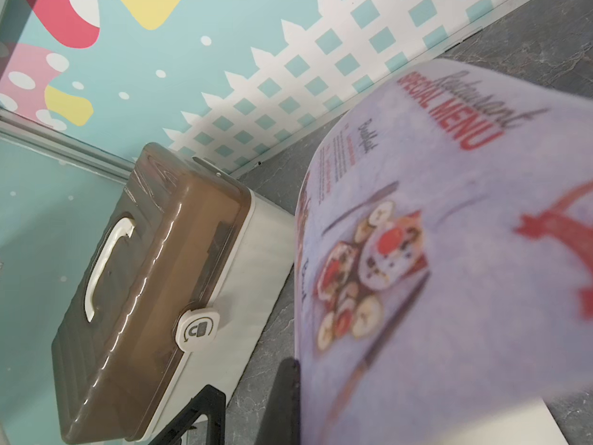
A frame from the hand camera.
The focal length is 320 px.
1. Point (277, 165): how much farther than point (506, 66)?
23.8 cm.
2. Point (10, 111): how much farther than point (203, 252)?
15.2 cm.
3. How much distance separates the camera from point (284, 287)?
50.5 cm.
4. What's the depth of point (99, 253) in this frame?
45.1 cm.
5. How far would I have to move to get from point (284, 287) to point (10, 111) in a straight line?
53.9 cm.
6. Tell me the distance between point (506, 66) and point (203, 252).
41.6 cm.
7. Is the separation between point (257, 330) and the camera under 20 cm? (yes/no)
No.
